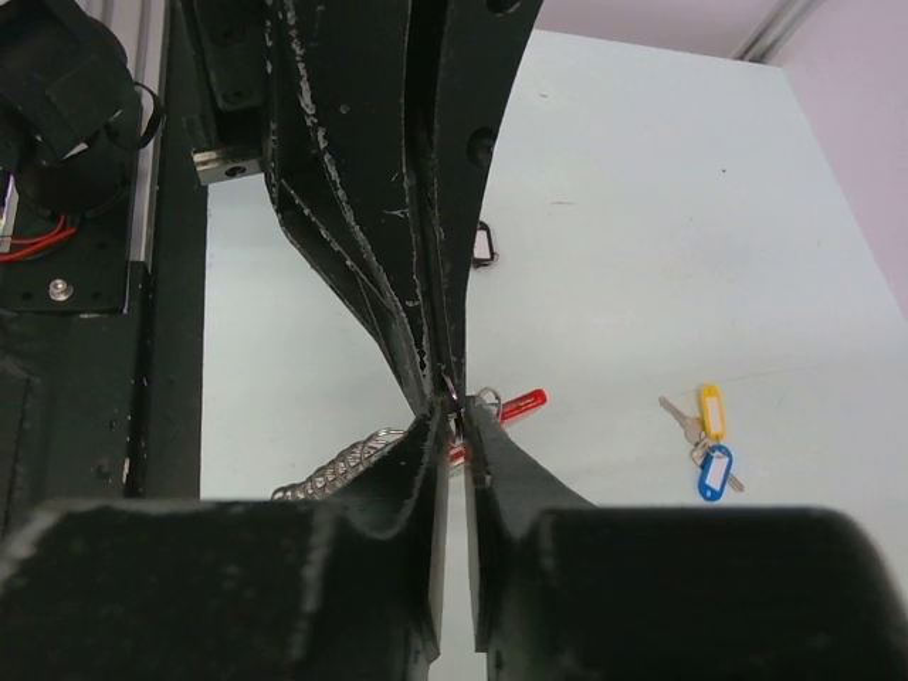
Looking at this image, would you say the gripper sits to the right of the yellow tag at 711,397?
no
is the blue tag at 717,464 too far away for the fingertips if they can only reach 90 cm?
no
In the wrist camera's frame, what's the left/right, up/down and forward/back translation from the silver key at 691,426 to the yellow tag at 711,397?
right by 1.9 cm, up by 2.4 cm and forward by 0.5 cm
